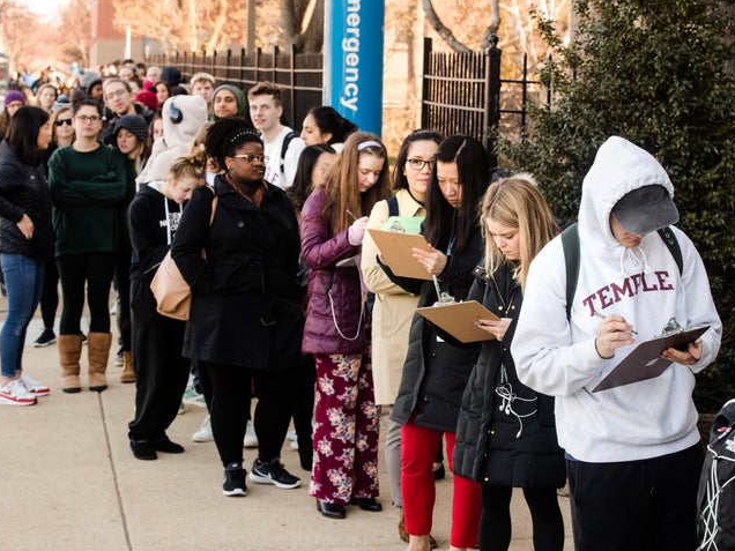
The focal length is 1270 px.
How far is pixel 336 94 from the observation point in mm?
9349

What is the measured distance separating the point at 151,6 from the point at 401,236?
5223cm

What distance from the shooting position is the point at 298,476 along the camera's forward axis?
7231 millimetres

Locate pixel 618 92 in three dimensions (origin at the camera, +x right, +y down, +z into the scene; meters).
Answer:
(1.30, -0.95, 6.61)

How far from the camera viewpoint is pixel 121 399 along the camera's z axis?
8.96 meters

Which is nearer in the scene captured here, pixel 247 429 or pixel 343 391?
pixel 343 391

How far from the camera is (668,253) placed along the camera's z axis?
4078 millimetres

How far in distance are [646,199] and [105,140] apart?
6853mm

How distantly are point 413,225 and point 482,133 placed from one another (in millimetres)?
2613

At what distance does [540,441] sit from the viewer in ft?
15.3

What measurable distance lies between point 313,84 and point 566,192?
6396 mm

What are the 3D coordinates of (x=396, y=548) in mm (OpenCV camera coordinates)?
(139, 1287, 6010)

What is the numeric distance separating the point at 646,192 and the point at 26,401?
5.94 m

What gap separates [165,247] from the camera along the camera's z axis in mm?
7459

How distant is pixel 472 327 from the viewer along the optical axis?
191 inches

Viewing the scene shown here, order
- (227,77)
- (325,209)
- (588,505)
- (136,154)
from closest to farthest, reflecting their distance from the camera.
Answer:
(588,505) < (325,209) < (136,154) < (227,77)

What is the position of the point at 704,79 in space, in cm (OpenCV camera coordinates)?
(171, -100, 649)

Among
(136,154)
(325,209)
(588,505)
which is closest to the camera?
(588,505)

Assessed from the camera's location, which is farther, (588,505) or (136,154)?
(136,154)

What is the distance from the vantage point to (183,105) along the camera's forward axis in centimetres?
881

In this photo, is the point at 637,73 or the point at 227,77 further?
the point at 227,77

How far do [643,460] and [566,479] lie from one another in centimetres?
75

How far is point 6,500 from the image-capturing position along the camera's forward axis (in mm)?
6744
